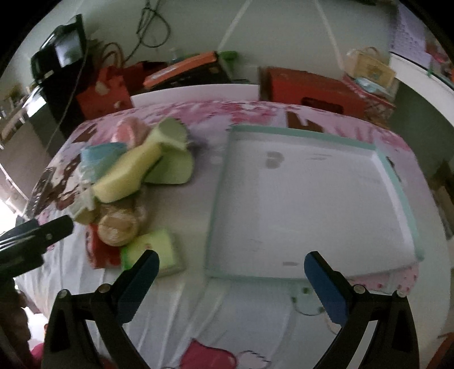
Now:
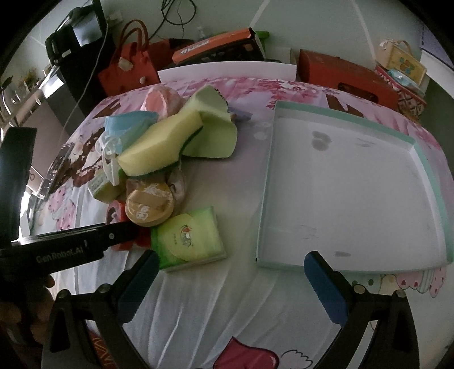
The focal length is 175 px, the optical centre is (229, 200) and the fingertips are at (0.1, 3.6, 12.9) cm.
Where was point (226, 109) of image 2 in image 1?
[185, 138]
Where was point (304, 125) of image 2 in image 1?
[258, 146]
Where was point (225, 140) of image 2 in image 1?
[182, 167]
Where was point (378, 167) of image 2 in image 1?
[334, 178]
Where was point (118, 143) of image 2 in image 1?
[92, 173]
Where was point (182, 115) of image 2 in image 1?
[145, 147]
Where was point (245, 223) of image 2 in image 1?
[198, 240]
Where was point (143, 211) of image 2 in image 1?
[113, 233]
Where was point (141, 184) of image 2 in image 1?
[113, 209]
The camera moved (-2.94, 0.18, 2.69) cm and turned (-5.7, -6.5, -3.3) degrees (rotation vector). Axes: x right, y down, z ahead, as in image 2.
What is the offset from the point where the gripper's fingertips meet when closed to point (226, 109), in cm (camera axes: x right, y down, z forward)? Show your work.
In image 1: (185, 138)
Lens distortion: too large to triangulate
Depth ≈ 21.7 cm
Right of the camera ≈ -0.4 cm
Down from the camera ≈ -12.5 cm
Offset = (right, down, depth) - fingertips = (-0.4, -12.5, 21.7) - (0.1, 3.6, 12.9) = (-0.5, -16.1, 8.8) cm
If I closed now, would that point be between the fingertips? no
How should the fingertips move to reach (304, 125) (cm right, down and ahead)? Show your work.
In image 1: (258, 146)
Lens distortion: too large to triangulate
Depth ≈ 23.1 cm
Right of the camera ≈ 11.3 cm
Down from the camera ≈ -11.4 cm
Offset = (right, down, depth) - fingertips = (11.3, -11.4, 23.1) - (0.1, 3.6, 12.9) = (11.2, -15.0, 10.2) cm
If I closed now, would that point be between the fingertips? no
